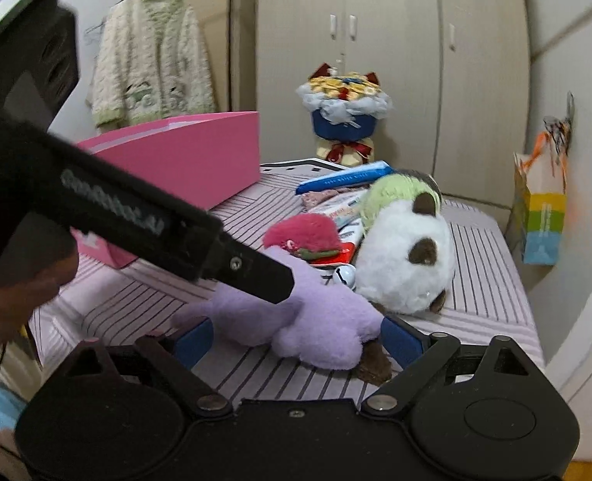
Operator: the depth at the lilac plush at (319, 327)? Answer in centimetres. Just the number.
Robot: 14.2
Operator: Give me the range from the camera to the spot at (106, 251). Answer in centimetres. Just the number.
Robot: 22.1
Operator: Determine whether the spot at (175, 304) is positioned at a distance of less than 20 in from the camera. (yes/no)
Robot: Yes
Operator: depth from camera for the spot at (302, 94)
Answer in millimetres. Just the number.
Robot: 770
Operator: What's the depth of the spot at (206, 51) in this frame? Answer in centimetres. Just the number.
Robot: 111.7
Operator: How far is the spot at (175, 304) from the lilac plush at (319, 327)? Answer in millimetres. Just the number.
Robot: 114
